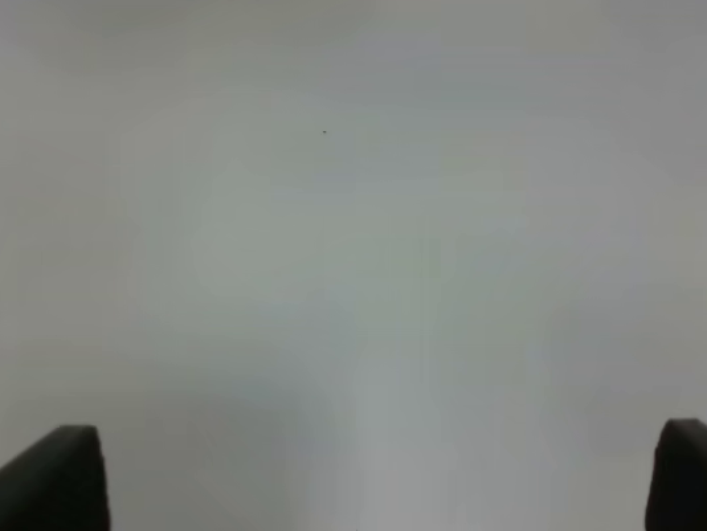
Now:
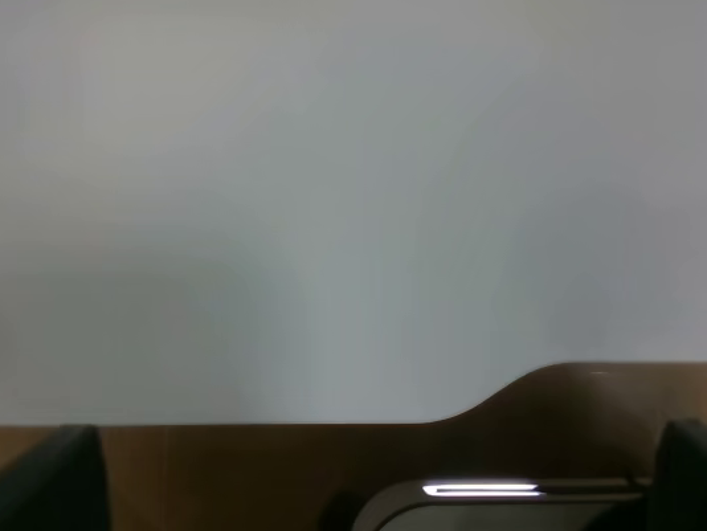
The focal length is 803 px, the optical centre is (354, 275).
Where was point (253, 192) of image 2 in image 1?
[328, 332]
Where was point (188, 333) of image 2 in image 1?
[255, 460]
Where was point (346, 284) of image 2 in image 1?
[408, 426]
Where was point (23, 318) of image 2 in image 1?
[104, 433]
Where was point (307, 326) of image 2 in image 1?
[368, 464]
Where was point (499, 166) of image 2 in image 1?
[560, 326]
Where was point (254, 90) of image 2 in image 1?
[337, 239]
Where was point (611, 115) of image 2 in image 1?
[667, 288]
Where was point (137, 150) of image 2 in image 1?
[226, 285]
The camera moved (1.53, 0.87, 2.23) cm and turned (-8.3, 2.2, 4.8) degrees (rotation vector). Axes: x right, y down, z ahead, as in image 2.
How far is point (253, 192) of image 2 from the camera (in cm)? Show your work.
In image 1: (328, 332)
Lens distortion: small
Corrected for the turn = (328, 332) rotated by (8.3, -2.2, -4.8) degrees = (297, 219)
Disparity in x = 297 - 253 = 44 px
Pixels from centre = 297 - 354 = -57 px
Depth = (focal length × move right - pixels from centre × move ahead) / disparity = (803 × 1.53 - (-57) × 2.23) / 44 = (1228.59 - (-127.11)) / 44 = 1355.7 / 44 = 30.8 cm
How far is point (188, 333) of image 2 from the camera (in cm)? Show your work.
In image 1: (255, 460)
Lens distortion: small
Corrected for the turn = (255, 460) rotated by (8.3, -2.2, -4.8) degrees = (237, 350)
Disparity in x = 237 - 188 = 49 px
Pixels from centre = 237 - 354 = -117 px
Depth = (focal length × move right - pixels from centre × move ahead) / disparity = (803 × 1.53 - (-117) × 2.23) / 49 = (1228.59 - (-260.91)) / 49 = 1489.5 / 49 = 30.4 cm
